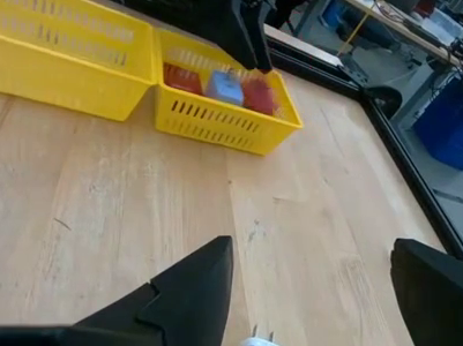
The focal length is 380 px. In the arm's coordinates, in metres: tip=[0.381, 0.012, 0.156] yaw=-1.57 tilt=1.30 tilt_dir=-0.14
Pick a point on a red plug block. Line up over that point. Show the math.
Red plug block: pixel (181, 79)
Going straight down, the gripper lands: below the image
Gap right in the image ≈ -0.069 m
Gap up in the image ≈ 0.322 m
Image right, in the arm's axes = (cos(yaw), sin(yaw)) = (cos(-1.57), sin(-1.57)) = (0.001, -1.000)
Image up, in the arm's axes = (-sin(yaw), cos(yaw)) = (1.000, 0.001)
Move = gap right × image right + gap up × image up = -0.069 × (0.001, -1.000) + 0.322 × (1.000, 0.001) = (0.322, 0.069) m
Target = tip + move = (0.381, 0.012) + (0.322, 0.069) = (0.703, 0.081) m
Length of the move = √(0.322² + 0.069²) = 0.329 m
Lined up to begin with (within 0.02 m)? 0.329 ≥ 0.02, so no
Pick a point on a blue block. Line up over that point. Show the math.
Blue block: pixel (224, 87)
Going straight down, the gripper lands: below the image
Gap right in the image ≈ -0.026 m
Gap up in the image ≈ 0.274 m
Image right, in the arm's axes = (cos(yaw), sin(yaw)) = (cos(-1.57), sin(-1.57)) = (0.001, -1.000)
Image up, in the arm's axes = (-sin(yaw), cos(yaw)) = (1.000, 0.001)
Move = gap right × image right + gap up × image up = -0.026 × (0.001, -1.000) + 0.274 × (1.000, 0.001) = (0.274, 0.026) m
Target = tip + move = (0.381, 0.012) + (0.274, 0.026) = (0.655, 0.038) m
Length of the move = √(0.274² + 0.026²) = 0.275 m
Lined up to begin with (within 0.02 m)? 0.275 ≥ 0.02, so no
